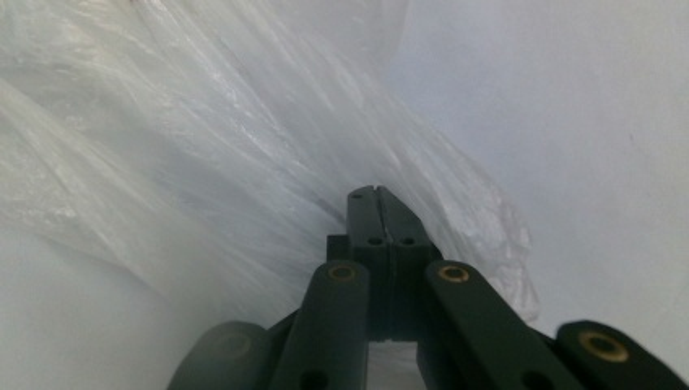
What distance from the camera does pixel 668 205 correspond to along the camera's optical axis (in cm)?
14.7

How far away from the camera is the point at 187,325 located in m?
0.091

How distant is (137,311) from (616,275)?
6.56 inches

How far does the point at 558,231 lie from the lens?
0.442 feet

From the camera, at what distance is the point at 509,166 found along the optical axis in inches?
5.26

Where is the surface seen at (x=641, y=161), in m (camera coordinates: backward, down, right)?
(-0.147, -0.014, 0.125)

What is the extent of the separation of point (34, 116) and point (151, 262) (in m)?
0.049

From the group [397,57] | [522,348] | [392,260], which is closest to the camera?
[522,348]

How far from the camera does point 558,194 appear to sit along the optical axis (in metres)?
0.137

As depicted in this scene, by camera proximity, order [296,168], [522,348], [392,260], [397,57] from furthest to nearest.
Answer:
[397,57]
[296,168]
[392,260]
[522,348]

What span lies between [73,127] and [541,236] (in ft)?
0.512

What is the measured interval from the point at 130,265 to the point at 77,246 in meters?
0.014

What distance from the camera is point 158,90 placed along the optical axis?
0.313ft

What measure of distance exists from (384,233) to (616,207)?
0.116 meters

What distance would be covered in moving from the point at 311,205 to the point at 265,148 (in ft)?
0.070

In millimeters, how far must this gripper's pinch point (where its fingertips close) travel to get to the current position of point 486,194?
40

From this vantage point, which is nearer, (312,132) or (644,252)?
(312,132)

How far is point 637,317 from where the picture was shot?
0.449 ft

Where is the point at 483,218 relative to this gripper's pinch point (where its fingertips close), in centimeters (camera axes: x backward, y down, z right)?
(-0.2, 0.1, 3.6)

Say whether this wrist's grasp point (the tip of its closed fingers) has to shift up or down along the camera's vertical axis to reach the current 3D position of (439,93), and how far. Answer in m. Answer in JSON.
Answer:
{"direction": "up", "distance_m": 0.044}

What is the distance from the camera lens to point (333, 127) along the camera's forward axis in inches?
4.20

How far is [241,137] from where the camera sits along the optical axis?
0.100 metres

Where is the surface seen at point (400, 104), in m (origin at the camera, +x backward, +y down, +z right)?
(-0.117, -0.030, 0.019)

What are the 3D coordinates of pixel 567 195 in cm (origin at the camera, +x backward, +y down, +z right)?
(-13.7, 0.1, 8.8)

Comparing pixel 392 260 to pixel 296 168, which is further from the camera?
pixel 296 168

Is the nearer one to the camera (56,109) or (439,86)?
(56,109)

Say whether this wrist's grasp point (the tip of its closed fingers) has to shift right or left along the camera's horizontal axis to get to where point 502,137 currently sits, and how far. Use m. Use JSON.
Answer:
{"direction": "right", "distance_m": 0.052}
